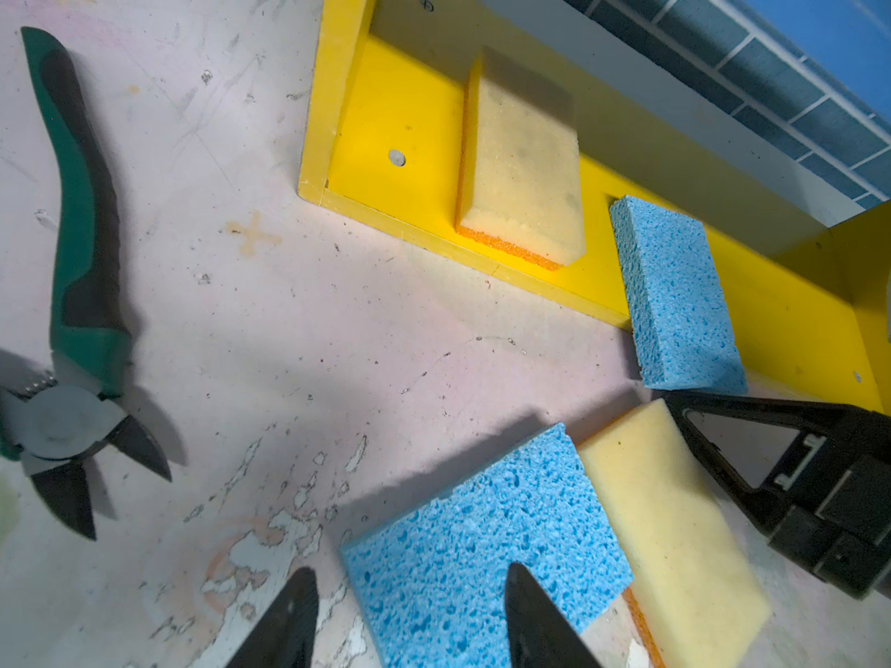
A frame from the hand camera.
[request] In the gripper frame, what is the left/right and up/down move toward the tan sponge @ (x=523, y=167)?
[reply] Just 66 mm right and 86 mm up.
[request] What's the lateral misalignment of the pale yellow sponge @ (x=679, y=521) relative to the jaws?
[reply] 143 mm right or so.
[request] Forward distance along the gripper's axis, fingertips to the tan sponge @ (x=523, y=167)?
[reply] 163 mm more.
[request] depth of the pale yellow sponge @ (x=679, y=521)
[reply] Around 194 mm.
